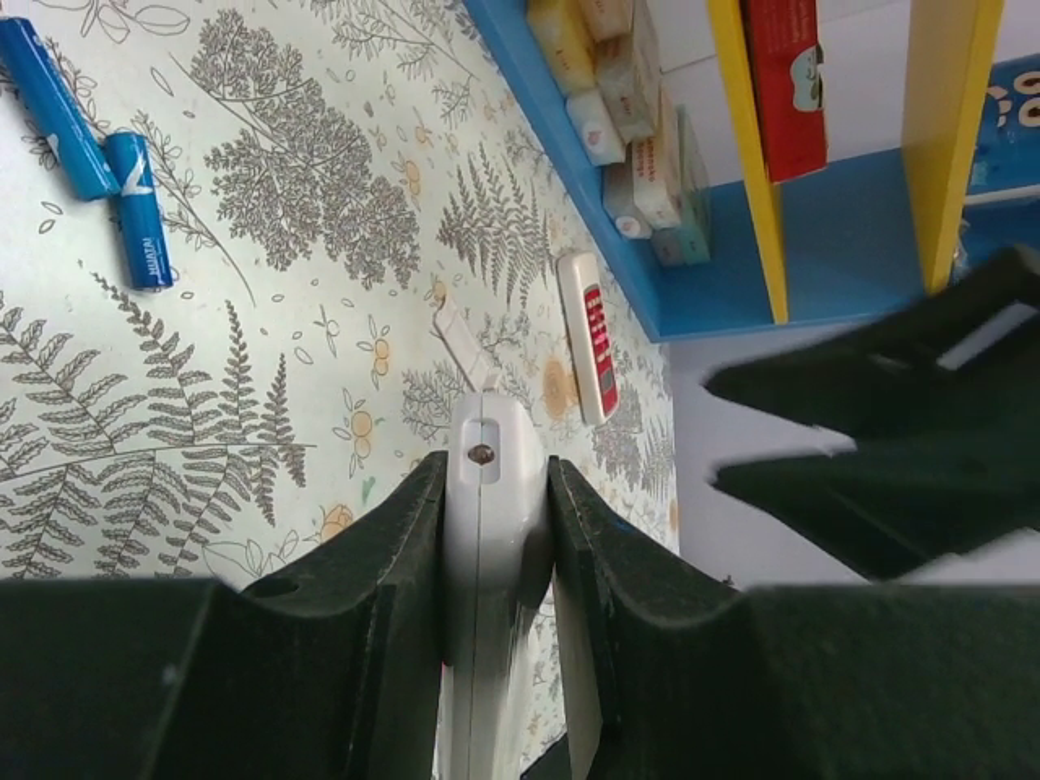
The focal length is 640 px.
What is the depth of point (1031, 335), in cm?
21.9
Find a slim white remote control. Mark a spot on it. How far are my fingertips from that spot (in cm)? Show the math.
Where the fingertips would meet: at (501, 473), depth ≈ 14.9 cm
Slim white remote control: at (576, 268), depth ≈ 47.1 cm
Forward = object depth − fingertip depth = 47.1 − 14.9 = 32.2 cm
Right of the fingertips ≈ 5.2 cm
Down from the fingertips ≈ -11.2 cm
Straight-line distance = √(forward² + right² + down²) = √(32.2² + 5.2² + (-11.2)²) = 34.5 cm
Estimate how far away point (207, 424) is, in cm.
20.1
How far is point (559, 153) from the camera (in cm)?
47.4
